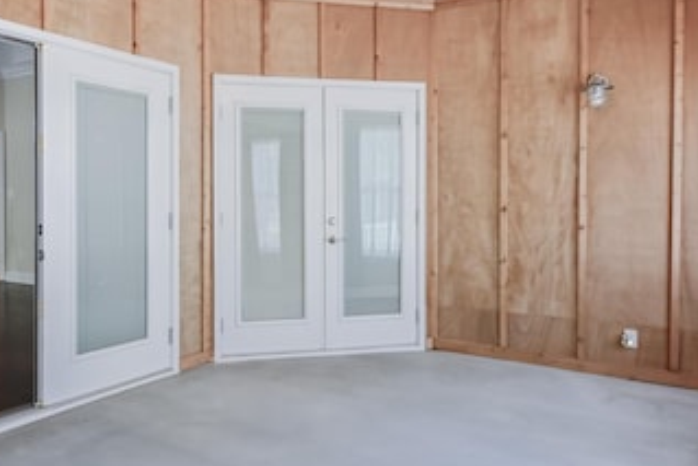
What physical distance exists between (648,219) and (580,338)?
981mm

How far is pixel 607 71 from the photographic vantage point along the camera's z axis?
16.0 feet

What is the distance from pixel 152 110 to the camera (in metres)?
4.36

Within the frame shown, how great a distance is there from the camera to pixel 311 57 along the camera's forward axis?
16.9ft

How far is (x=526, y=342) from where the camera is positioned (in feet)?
17.2

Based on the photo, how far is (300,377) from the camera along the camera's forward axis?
461 centimetres

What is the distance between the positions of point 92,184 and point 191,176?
2.97 ft

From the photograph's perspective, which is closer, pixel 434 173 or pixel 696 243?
pixel 696 243

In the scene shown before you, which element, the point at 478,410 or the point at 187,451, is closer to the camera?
the point at 187,451

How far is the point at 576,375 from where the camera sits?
16.1ft

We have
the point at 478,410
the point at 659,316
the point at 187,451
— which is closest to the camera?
the point at 187,451

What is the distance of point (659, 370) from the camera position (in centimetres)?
478

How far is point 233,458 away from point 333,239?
2.34 meters

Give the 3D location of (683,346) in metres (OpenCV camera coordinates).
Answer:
(2.24, 0.76, 4.70)

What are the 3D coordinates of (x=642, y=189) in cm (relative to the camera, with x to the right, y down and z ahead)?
(204, -32, 481)

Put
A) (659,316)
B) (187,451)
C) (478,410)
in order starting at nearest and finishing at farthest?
(187,451) → (478,410) → (659,316)

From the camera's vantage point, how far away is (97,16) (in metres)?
3.93

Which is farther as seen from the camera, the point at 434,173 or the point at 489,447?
the point at 434,173

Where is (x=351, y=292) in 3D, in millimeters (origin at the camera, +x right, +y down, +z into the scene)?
(-4, 479, 5359)

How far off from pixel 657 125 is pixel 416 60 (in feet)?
6.06

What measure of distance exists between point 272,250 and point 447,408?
6.14ft

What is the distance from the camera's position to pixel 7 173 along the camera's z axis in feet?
28.3

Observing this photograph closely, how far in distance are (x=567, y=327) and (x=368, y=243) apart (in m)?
1.62
